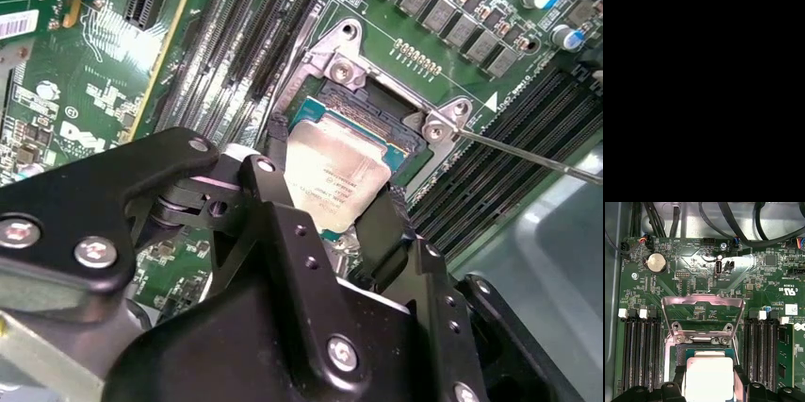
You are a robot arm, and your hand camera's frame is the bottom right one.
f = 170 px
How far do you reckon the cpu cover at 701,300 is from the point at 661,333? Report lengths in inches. 2.1
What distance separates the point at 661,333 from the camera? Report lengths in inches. 6.8
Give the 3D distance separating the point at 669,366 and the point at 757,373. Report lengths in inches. 3.6
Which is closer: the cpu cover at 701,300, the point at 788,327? point at 788,327
